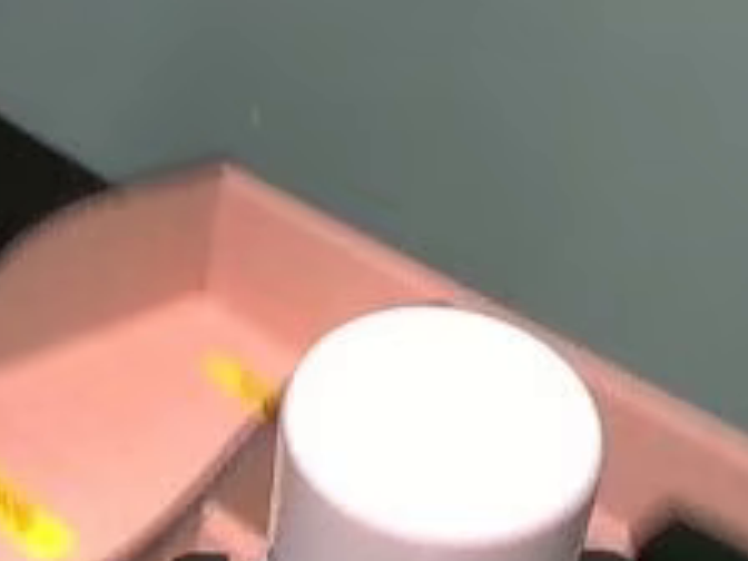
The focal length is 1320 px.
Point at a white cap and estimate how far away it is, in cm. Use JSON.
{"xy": [439, 432], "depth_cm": 13.4}
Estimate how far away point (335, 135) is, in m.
0.661
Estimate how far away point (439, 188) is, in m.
0.627
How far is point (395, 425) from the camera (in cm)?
13.4
